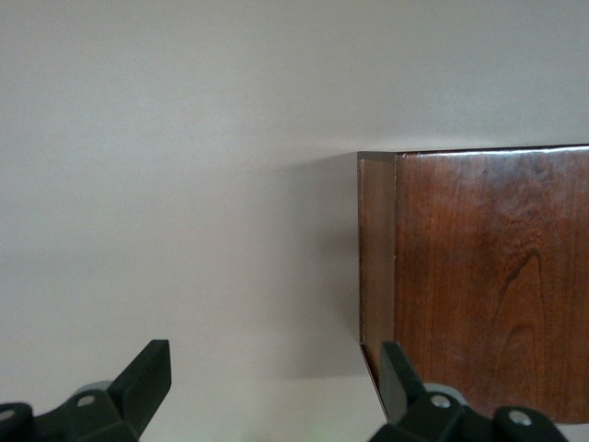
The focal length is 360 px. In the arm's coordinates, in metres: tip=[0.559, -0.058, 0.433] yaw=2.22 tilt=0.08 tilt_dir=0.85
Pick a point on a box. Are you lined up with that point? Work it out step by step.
Box: at (488, 276)
Spot straight below the gripper: (287, 217)
Error right in the picture ≈ 0.230 m
Error up in the picture ≈ -0.040 m
Picture right, in the arm's axes = (cos(yaw), sin(yaw)) = (cos(2.22), sin(2.22)) = (-0.605, 0.797)
Picture up, in the arm's axes = (-sin(yaw), cos(yaw)) = (-0.797, -0.605)
Move = error right · picture right + error up · picture up = 0.230 · (-0.605, 0.797) + (-0.040) · (-0.797, -0.605) = (-0.107, 0.208) m
New position = tip + move = (0.559, -0.058) + (-0.107, 0.208) = (0.452, 0.150) m
Distance to move = √((-0.107)² + 0.208²) = 0.234 m
Lined up (within 0.02 m)? 0.234 ≥ 0.02, so no
